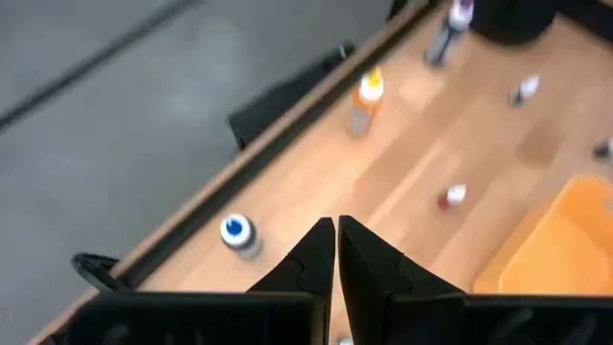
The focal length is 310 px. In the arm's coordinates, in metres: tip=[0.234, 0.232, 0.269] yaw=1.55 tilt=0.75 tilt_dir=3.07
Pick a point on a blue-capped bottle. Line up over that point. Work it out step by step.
Blue-capped bottle: pixel (239, 236)
Where the gripper would land: (306, 284)
Error right in the picture: about -0.067 m
Error up in the picture: about 0.037 m
Picture right, in the arm's axes = (cos(yaw), sin(yaw)) = (cos(1.55), sin(1.55)) = (0.021, 1.000)
Picture up, in the arm's axes = (-sin(yaw), cos(yaw)) = (-1.000, 0.021)
Move = error right * picture right + error up * picture up = -0.067 * (0.021, 1.000) + 0.037 * (-1.000, 0.021) = (-0.038, -0.066) m
New position = tip + move = (0.234, 0.232) + (-0.038, -0.066) = (0.196, 0.166) m
Distance to move = sqrt((-0.038)^2 + (-0.066)^2) = 0.076 m
Lined up before the move (within 0.02 m)? 0.076 >= 0.02, so no
